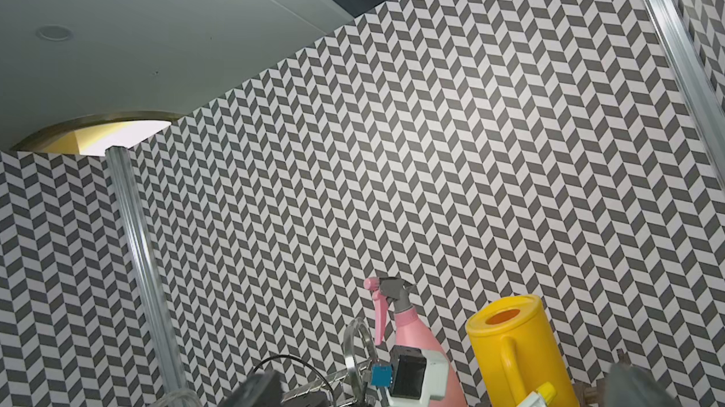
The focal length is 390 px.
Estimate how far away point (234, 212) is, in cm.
84.7
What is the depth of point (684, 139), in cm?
58.7
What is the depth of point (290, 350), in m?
0.799
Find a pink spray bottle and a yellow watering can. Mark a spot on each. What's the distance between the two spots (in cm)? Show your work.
Pink spray bottle: pixel (410, 322), depth ≈ 49.9 cm
Yellow watering can: pixel (522, 363), depth ≈ 40.5 cm
Difference across the image ≈ 11.5 cm
Depth difference = 49.9 - 40.5 = 9.4 cm
Distance = sqrt(difference across the image^2 + depth difference^2) = sqrt(11.5^2 + 9.4^2) = 14.9 cm
